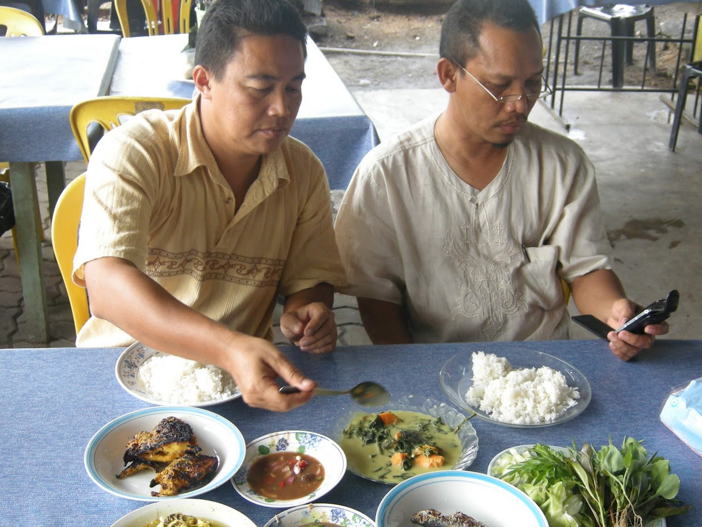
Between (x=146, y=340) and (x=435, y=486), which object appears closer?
(x=435, y=486)

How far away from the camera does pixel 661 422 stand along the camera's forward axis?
4.83 feet

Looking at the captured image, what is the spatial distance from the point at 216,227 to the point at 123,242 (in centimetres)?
33

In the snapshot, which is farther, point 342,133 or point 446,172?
point 342,133

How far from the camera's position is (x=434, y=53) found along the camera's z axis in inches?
325

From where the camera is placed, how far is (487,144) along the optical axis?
2028mm

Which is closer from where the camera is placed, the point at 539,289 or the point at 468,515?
the point at 468,515

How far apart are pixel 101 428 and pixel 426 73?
6.66m

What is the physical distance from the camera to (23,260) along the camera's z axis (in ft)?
10.9

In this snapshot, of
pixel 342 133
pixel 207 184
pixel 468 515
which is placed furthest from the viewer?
pixel 342 133

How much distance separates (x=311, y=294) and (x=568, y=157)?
78 cm

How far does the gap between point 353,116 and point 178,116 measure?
1.29 meters

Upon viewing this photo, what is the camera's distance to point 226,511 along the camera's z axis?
1.19m

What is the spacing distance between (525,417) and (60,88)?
269cm

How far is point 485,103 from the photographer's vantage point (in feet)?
6.27

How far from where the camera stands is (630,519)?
1.17 metres

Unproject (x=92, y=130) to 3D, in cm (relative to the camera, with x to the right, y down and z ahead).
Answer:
(-97, -50, 294)

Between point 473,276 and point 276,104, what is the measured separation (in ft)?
2.38

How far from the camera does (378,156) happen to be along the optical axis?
6.81 ft

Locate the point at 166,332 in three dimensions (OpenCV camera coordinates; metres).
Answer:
(-0.36, 0.13, 1.50)

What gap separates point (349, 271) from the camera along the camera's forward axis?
214cm

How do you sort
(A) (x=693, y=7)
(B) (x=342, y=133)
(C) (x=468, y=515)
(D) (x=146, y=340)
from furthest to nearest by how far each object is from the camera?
(A) (x=693, y=7), (B) (x=342, y=133), (D) (x=146, y=340), (C) (x=468, y=515)

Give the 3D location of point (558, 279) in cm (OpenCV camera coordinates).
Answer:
(57, 4, 210)
